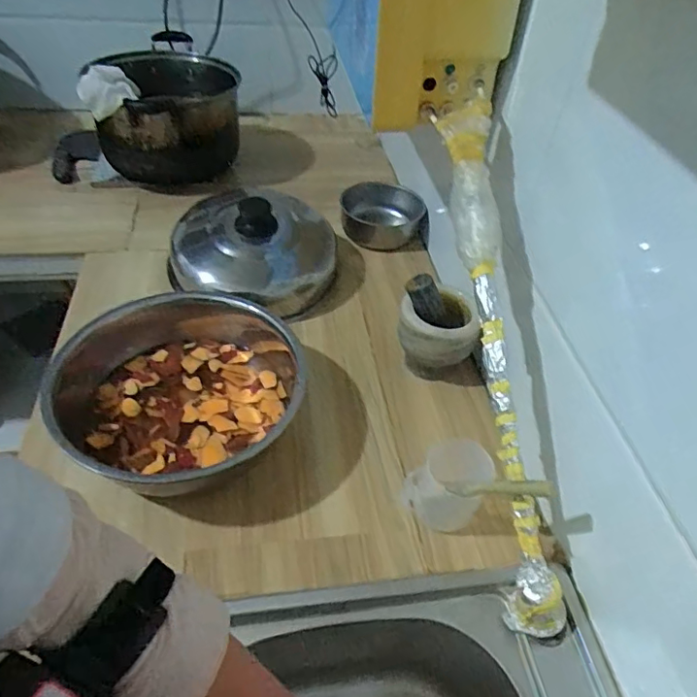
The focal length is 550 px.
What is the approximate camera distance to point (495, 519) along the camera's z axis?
621mm

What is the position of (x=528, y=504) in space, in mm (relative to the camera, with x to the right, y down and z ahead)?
(172, 149, 524)

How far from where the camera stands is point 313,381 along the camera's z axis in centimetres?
77.5

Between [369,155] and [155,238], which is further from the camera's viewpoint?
[369,155]

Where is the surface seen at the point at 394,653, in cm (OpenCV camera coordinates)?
(4.7, 31.1, 55.9)

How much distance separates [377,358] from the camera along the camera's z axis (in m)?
0.773

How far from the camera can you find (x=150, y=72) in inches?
42.08

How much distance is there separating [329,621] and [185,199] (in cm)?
81.0

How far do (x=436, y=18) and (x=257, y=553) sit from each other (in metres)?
0.593

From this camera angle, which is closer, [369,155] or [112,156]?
[112,156]

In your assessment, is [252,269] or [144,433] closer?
[144,433]

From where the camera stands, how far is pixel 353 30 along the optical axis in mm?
1163

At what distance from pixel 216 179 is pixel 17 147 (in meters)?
0.426

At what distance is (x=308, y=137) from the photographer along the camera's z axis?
4.237 feet

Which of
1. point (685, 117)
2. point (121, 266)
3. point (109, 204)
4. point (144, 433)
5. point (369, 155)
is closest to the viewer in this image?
point (685, 117)

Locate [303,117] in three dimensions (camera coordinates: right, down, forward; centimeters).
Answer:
(-10.7, -54.9, 130.8)

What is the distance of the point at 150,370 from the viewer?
696mm

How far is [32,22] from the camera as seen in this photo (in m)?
1.178

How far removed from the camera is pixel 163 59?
1065 millimetres

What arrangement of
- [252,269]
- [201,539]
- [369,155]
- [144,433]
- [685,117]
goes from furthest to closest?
[369,155], [252,269], [144,433], [201,539], [685,117]

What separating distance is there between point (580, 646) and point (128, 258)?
0.835 m

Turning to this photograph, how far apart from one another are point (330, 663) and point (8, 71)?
1346 mm

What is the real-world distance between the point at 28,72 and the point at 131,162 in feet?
1.561
